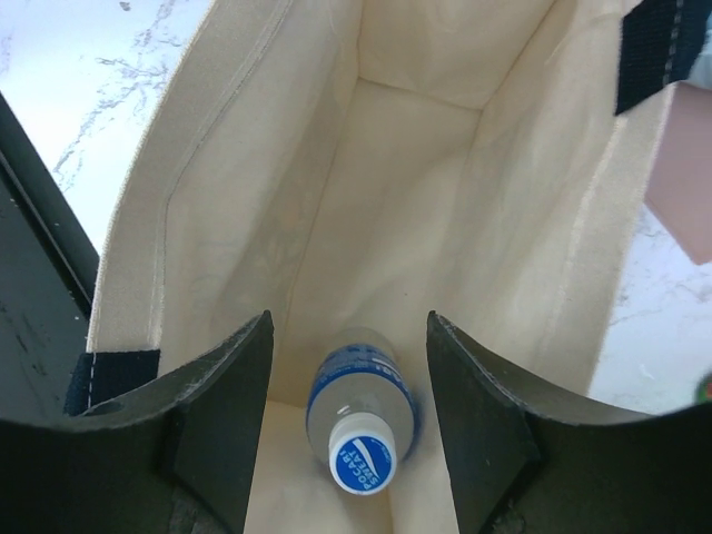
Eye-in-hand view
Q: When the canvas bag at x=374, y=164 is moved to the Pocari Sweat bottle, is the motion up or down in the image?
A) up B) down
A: B
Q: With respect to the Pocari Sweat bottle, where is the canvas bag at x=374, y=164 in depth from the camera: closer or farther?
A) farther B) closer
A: A
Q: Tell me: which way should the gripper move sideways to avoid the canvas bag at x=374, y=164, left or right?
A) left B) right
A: A
